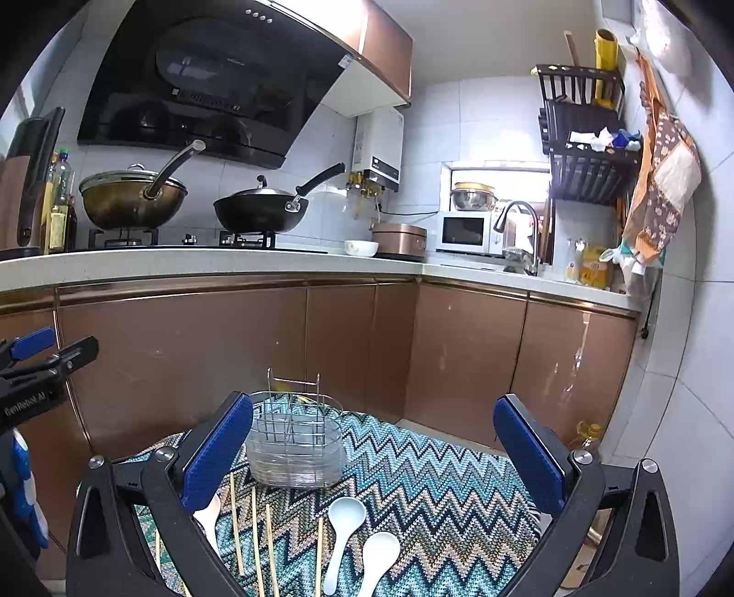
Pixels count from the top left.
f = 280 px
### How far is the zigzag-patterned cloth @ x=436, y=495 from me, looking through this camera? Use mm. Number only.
360

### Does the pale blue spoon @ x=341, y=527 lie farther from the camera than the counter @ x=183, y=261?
no

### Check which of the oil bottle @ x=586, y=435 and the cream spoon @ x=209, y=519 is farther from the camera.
oil bottle

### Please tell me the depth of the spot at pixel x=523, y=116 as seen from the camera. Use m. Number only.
1.220

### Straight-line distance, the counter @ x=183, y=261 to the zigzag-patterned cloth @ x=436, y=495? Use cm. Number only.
56.2

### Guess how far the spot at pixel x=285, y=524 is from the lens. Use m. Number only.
0.281

